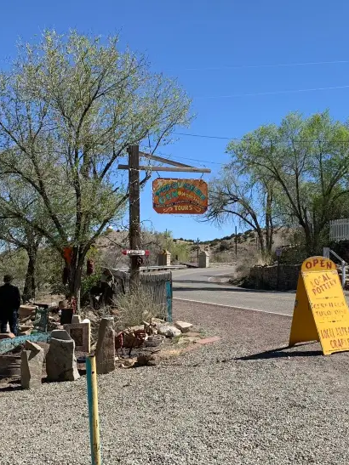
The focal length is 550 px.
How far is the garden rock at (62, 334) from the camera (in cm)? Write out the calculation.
Endpoints: (50, 335), (71, 337)
Real span ≈ 29.9 cm
Span in pixels = sqrt((71 - 50)^2 + (337 - 335)^2) = 21 px
Distance from the camera = focal length * real span / span in pixels = 550 * 29.9 / 21 = 783.1 cm
